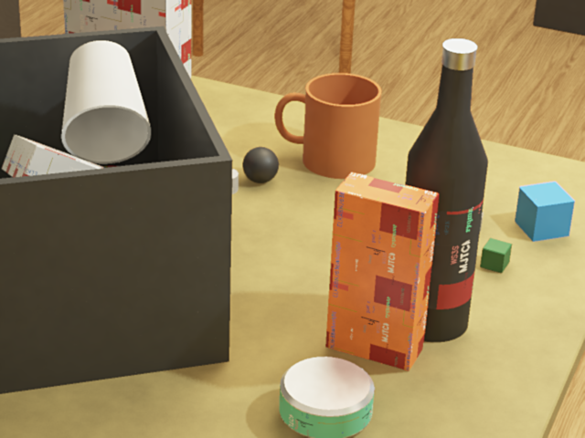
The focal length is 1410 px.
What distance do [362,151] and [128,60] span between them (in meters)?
0.355

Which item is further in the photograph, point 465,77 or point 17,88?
point 17,88

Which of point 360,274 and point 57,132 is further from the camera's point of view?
point 57,132

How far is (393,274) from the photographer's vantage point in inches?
51.11

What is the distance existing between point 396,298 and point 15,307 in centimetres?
34.7

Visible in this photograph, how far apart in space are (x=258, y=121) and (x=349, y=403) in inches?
24.25

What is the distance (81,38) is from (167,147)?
14.3cm

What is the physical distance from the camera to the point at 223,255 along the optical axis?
4.208 ft

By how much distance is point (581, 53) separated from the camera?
147.65 inches

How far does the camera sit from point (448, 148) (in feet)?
4.224

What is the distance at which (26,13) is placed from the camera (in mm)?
3844

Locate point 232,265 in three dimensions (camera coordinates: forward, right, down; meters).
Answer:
(1.493, -0.063, 0.049)

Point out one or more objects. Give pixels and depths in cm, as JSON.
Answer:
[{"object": "cube", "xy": [544, 211], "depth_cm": 153.9}, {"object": "cup", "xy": [103, 87], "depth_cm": 135.1}]

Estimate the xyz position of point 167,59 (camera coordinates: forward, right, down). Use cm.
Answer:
(142.8, -12.6, -16.2)

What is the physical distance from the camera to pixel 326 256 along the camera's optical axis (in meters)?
1.514

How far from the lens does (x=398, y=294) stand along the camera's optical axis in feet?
4.287

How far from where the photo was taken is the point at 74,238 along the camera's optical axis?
123.0 centimetres
